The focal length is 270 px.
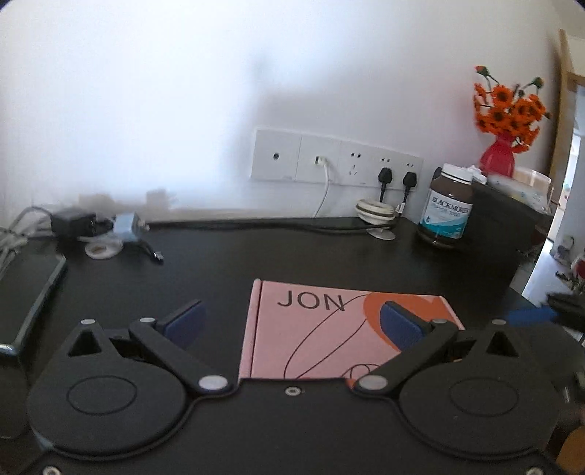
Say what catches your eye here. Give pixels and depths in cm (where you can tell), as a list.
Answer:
- pink box (322, 329)
- white cable holder (377, 216)
- black desk (293, 252): 39.9 cm

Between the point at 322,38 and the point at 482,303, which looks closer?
the point at 482,303

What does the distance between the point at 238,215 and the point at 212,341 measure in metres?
0.305

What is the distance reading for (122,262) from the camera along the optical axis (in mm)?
296

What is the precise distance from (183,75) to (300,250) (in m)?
0.338

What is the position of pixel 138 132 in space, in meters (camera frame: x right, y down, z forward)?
(-0.249, -0.170, 0.363)

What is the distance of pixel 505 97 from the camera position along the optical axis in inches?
17.34

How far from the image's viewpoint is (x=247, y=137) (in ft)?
1.449

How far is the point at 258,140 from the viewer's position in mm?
448

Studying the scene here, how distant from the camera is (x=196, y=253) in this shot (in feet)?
1.148

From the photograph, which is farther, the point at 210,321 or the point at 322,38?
the point at 322,38

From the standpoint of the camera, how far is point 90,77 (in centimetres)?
28.4

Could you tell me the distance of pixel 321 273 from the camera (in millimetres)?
358

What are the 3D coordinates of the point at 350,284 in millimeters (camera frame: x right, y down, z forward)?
(74, 60, 344)

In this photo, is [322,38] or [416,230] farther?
[416,230]

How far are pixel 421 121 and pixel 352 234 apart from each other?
1.152 feet

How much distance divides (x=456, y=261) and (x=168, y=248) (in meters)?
0.506

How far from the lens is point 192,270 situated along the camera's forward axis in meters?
0.315
